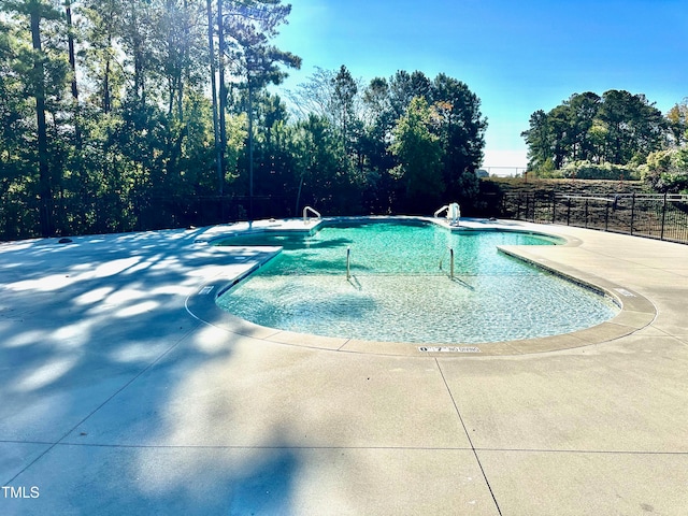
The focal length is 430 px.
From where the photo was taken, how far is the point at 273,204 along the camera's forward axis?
18578mm

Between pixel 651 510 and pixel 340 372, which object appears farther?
pixel 340 372

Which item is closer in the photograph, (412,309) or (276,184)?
(412,309)

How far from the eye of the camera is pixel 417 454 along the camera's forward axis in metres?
2.12

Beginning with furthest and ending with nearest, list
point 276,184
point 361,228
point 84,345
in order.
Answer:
1. point 276,184
2. point 361,228
3. point 84,345

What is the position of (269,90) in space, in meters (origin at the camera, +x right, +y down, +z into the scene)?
(-4.53, -10.13, 26.09)

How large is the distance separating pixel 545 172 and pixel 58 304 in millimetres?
36378

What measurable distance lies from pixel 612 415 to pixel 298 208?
1698 cm

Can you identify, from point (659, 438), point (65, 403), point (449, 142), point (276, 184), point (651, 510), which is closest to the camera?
point (651, 510)

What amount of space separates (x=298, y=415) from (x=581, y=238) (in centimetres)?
1135

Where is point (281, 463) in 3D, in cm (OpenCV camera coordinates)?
(-30, 97, 203)

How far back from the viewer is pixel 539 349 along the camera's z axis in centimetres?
354

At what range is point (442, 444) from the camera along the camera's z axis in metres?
2.20

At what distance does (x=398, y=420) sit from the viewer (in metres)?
2.43

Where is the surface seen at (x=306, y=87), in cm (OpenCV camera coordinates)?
(-251, -1155, 2917)

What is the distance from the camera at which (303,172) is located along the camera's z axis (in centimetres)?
1855

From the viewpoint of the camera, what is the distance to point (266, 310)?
5.62 m

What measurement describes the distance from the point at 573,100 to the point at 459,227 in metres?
40.6

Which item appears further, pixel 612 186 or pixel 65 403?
pixel 612 186

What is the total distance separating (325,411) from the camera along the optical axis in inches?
100.0

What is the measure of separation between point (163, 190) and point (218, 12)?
7170 mm

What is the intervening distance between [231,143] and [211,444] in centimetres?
1651

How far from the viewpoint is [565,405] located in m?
2.59
